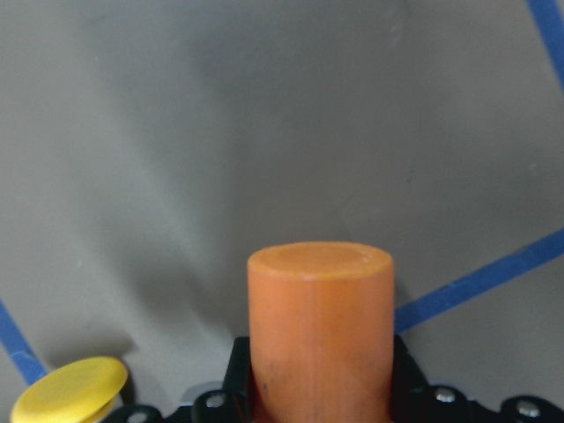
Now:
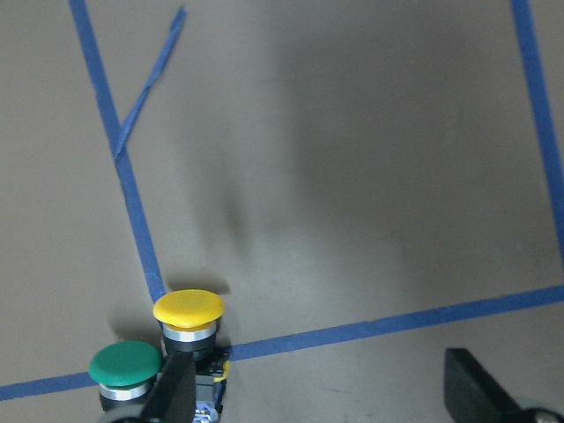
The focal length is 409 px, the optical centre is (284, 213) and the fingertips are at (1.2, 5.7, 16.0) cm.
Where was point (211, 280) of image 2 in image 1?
[107, 340]
